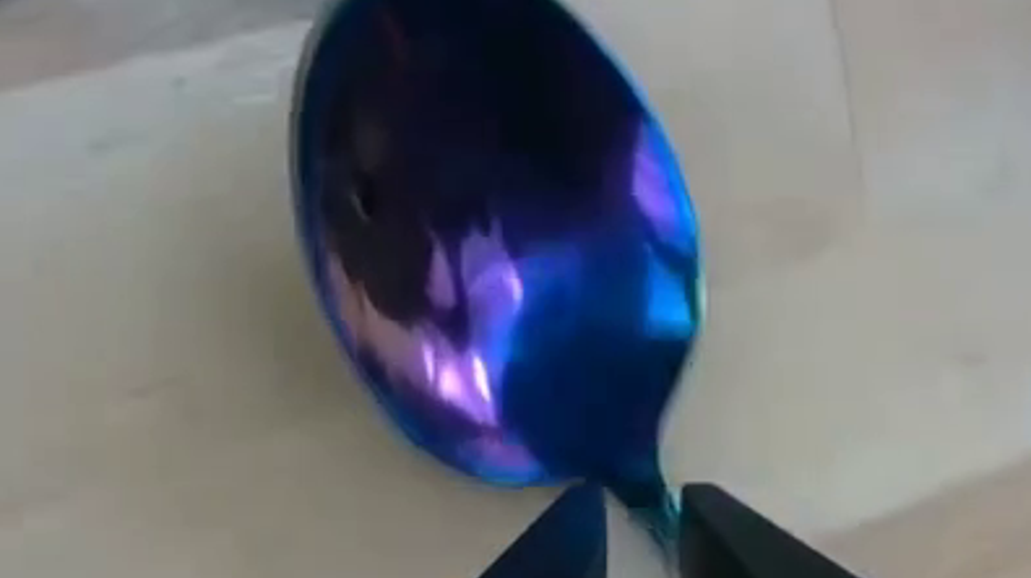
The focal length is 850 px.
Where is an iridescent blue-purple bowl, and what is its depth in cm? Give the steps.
Position in the image: (498, 214)
Endpoints: (303, 246), (699, 246)
Size in pixels = 699 - 303 = 396 px
Actual size ~ 4.6 cm
Distance from the camera = focal length * actual size / size in pixels = 850 * 4.6 / 396 = 9.9 cm
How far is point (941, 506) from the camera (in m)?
0.135
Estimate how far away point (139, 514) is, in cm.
10.0
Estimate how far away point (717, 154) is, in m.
0.111
